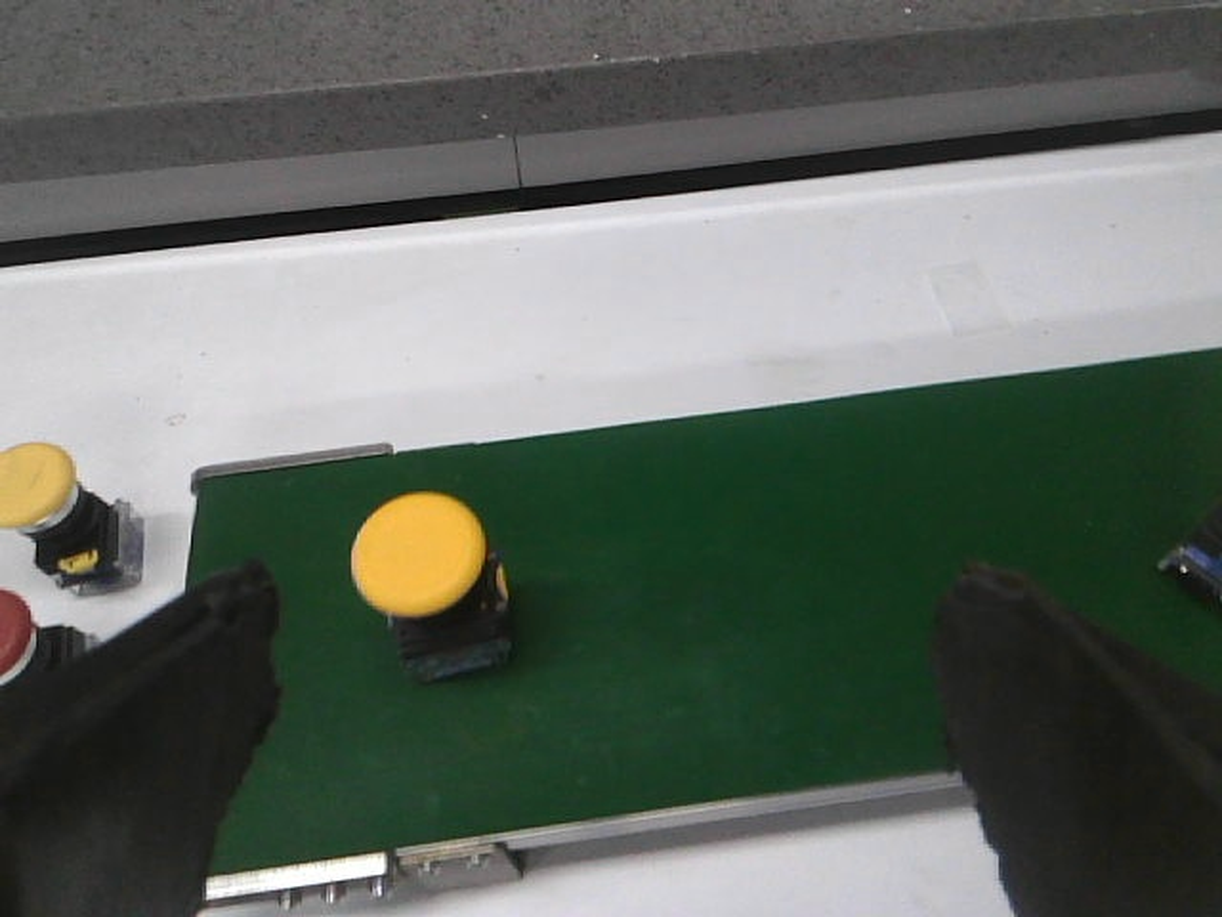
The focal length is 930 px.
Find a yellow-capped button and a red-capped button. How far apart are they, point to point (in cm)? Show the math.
Yellow-capped button: pixel (422, 545), depth ≈ 28.4 cm
Red-capped button: pixel (20, 631), depth ≈ 32.8 cm
Difference across the image ≈ 15.2 cm
Depth difference = 32.8 - 28.4 = 4.4 cm
Straight-line distance = √(difference across the image² + depth difference²) = √(15.2² + 4.4²) = 15.8 cm
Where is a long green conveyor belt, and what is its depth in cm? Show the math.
Location: (728, 577)
Edge pixels: (692, 419), (742, 796)
Apparent size = √((742 - 692)² + (796 - 419)²) = 380 px
Physical size ≈ 14.0 cm
Distance from the camera = focal length × physical size / apparent size = 930 × 14.0 / 380 = 34.3 cm
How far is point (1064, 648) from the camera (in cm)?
8.0
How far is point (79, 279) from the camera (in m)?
0.511
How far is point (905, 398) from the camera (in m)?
0.375
